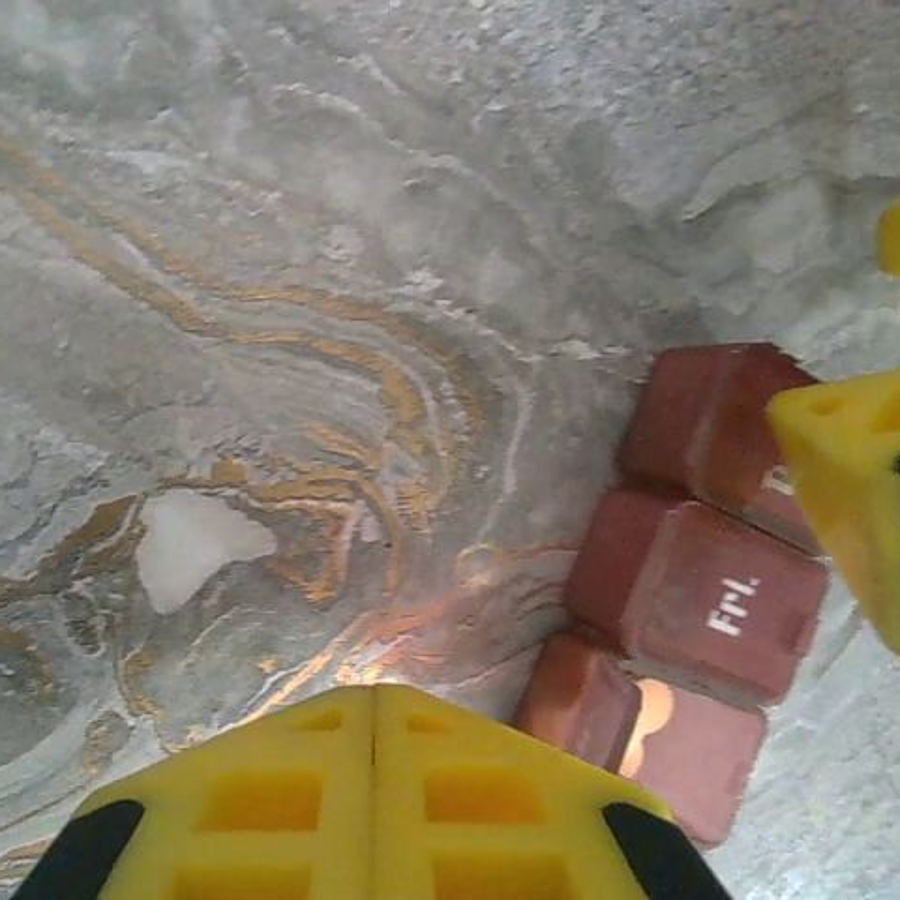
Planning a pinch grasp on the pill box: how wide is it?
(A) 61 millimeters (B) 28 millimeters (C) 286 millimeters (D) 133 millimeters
B
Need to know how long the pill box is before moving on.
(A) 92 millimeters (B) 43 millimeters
B
